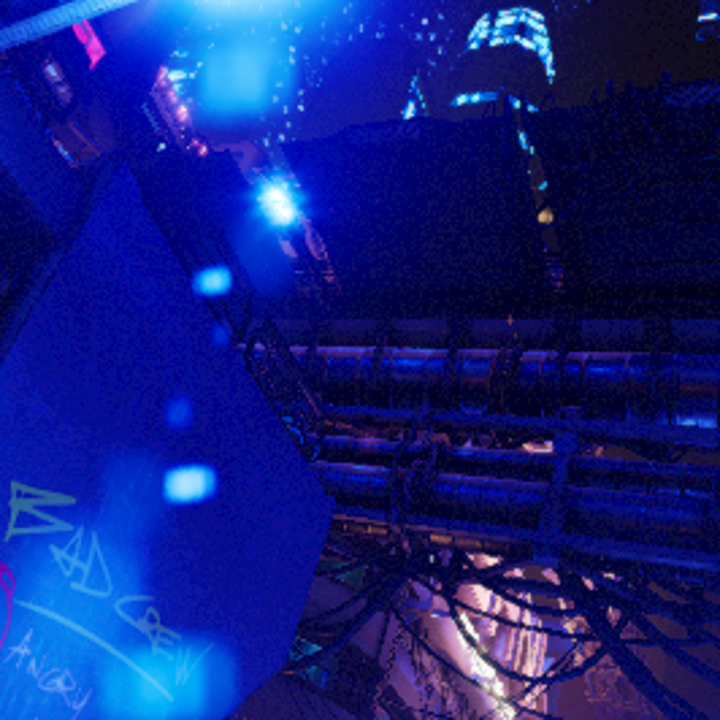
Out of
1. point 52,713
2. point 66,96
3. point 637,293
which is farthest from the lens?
point 66,96

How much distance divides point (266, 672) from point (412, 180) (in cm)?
869

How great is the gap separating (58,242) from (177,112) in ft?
208

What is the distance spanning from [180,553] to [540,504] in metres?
7.05

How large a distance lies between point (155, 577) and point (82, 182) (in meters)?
4.55

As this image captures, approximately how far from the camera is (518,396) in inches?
659

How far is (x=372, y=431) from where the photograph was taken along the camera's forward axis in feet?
59.0

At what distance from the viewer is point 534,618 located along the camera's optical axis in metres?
36.0

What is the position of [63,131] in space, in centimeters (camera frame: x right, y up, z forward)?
(-1830, 1406, 5077)

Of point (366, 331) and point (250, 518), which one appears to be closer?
point (250, 518)

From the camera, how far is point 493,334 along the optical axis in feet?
58.6

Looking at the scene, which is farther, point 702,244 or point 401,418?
point 401,418

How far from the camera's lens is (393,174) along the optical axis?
15.8 m

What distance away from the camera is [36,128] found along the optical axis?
7.91 metres

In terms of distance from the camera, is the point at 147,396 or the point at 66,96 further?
the point at 66,96

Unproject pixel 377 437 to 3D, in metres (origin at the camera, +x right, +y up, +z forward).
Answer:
(0.22, -1.58, 18.08)

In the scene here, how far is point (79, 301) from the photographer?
840cm

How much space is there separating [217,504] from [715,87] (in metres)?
8.92

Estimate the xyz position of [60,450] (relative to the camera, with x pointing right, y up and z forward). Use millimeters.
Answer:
(-2988, -897, 8189)

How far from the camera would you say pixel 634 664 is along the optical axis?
1411cm

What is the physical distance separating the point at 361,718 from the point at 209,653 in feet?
46.5

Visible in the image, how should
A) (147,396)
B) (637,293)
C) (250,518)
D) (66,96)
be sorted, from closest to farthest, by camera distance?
(147,396) → (250,518) → (637,293) → (66,96)

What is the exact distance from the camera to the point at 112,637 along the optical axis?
902 cm
